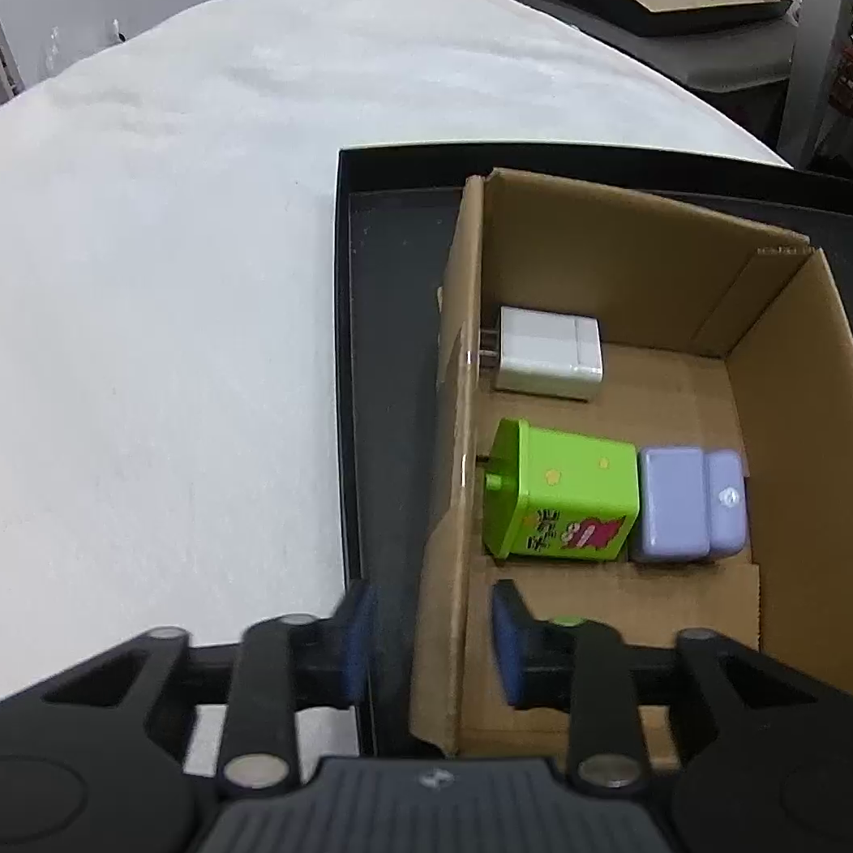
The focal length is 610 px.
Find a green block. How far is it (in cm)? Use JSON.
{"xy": [559, 503], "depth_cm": 20.1}
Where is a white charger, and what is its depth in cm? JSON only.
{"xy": [550, 353], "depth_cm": 25.0}
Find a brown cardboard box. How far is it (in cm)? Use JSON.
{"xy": [822, 478], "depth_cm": 19.6}
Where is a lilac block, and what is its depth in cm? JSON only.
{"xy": [688, 507], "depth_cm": 21.0}
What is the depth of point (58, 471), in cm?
25.2
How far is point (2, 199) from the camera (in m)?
0.340
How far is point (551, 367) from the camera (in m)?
0.248
